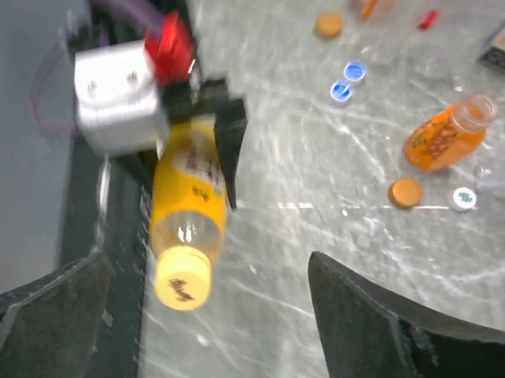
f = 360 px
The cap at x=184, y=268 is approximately 1.1 inches in width.
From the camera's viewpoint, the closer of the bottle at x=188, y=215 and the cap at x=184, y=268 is the cap.
